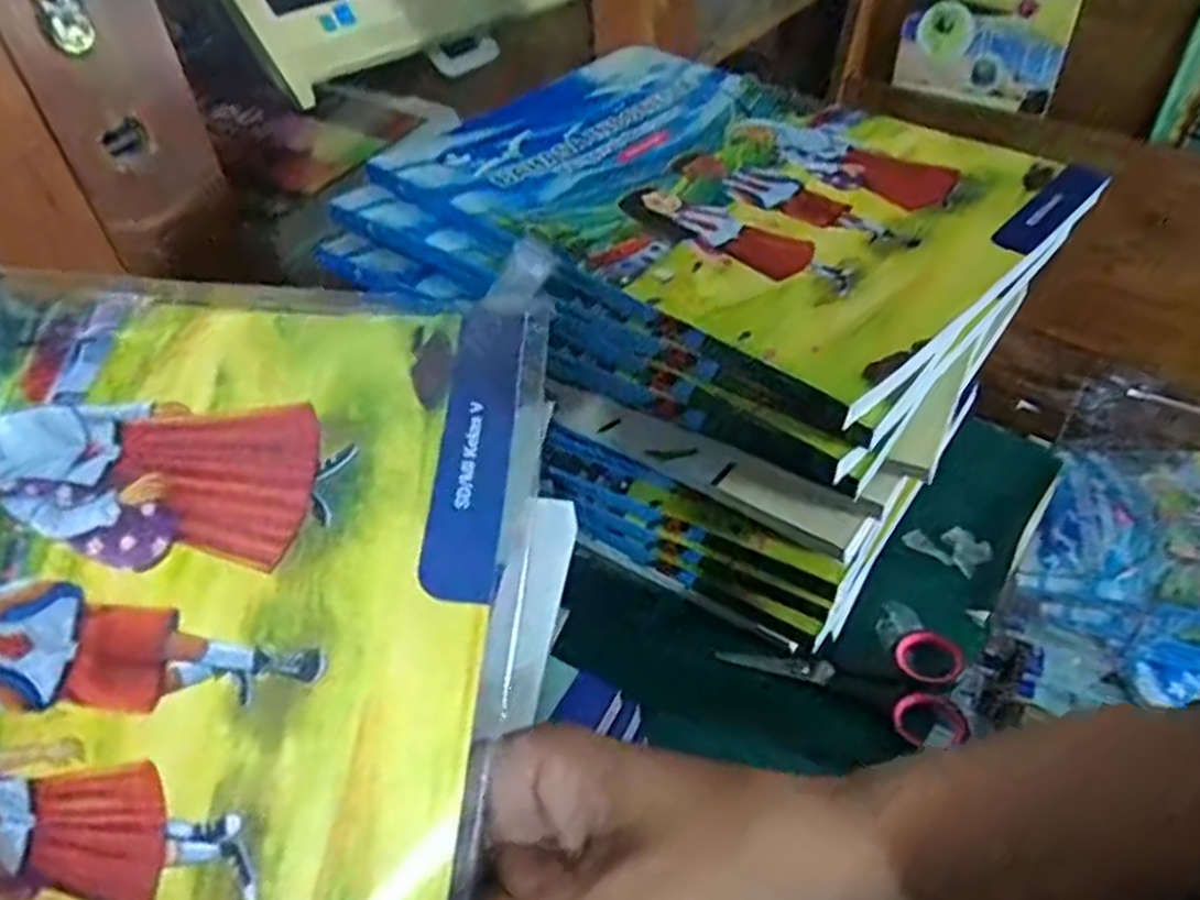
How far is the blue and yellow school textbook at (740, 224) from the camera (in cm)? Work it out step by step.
Edge pixels: (372, 165), (1108, 183)
Real size ≈ 36.5 cm
Size in pixels = √((1108 − 372)² + (183 − 165)²) = 736 px
Focal length ≈ 850 px
Depth = focal length × real size ÷ size in pixels = 850 × 36.5 ÷ 736 = 42.2 cm
